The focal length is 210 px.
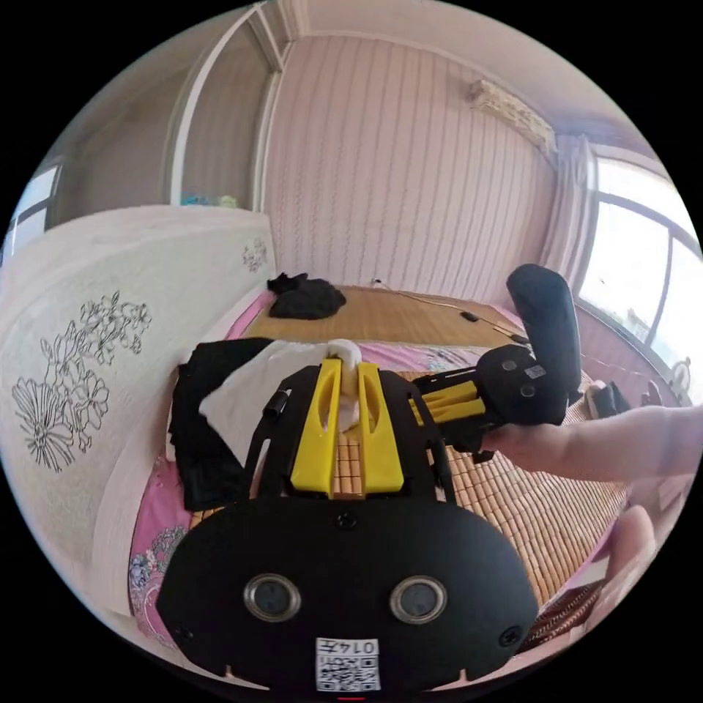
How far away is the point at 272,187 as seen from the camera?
3.556 ft

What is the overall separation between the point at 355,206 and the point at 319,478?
5.360 ft

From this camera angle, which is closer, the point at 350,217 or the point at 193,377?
the point at 193,377

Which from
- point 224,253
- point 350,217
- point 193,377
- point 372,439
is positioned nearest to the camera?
point 372,439

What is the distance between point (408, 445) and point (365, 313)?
1070 millimetres

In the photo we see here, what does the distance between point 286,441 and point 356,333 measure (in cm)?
85.1

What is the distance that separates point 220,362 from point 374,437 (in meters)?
0.46

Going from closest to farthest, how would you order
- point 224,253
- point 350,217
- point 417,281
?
point 224,253
point 350,217
point 417,281

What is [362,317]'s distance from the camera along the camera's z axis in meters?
1.06

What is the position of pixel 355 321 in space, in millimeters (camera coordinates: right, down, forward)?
(12, -186, 1013)

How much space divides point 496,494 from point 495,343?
2.950 feet

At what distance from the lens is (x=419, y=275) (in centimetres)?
156.2

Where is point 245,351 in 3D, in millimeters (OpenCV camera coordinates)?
(-247, -19, 437)

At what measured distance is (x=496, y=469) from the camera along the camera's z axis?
1.351 ft

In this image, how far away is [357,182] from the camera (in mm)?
1141

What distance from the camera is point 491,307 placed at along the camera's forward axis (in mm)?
1643

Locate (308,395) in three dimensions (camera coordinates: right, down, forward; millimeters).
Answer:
(-20, 16, 92)

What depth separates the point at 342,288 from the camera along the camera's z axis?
56.41 inches

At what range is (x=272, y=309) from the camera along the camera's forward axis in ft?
3.23

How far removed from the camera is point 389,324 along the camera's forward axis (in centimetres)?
102.7

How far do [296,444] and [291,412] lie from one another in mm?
16

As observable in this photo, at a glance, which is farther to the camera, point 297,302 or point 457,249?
point 457,249
